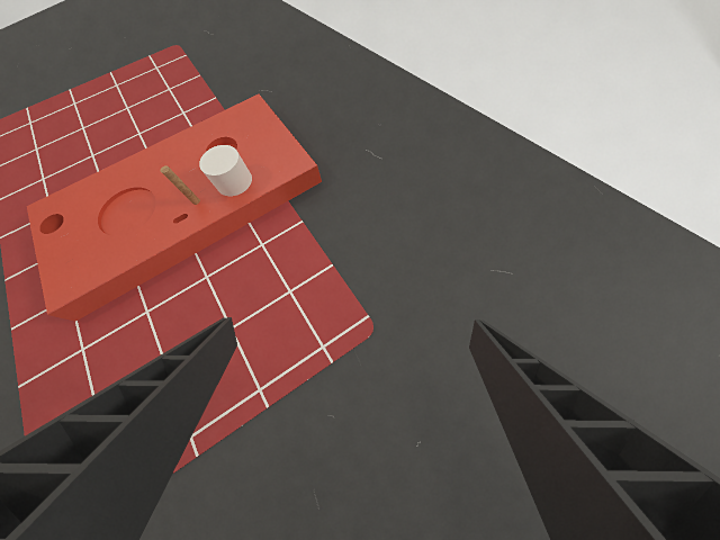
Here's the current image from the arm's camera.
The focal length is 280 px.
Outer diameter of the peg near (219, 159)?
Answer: approximately 2.8 centimetres
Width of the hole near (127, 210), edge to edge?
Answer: approximately 4.5 centimetres
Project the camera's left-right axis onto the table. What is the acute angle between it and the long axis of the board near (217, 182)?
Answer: approximately 34 deg
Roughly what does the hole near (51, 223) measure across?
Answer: approximately 1.8 centimetres
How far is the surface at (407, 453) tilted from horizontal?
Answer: approximately 0 deg
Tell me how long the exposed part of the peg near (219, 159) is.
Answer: approximately 2.3 centimetres
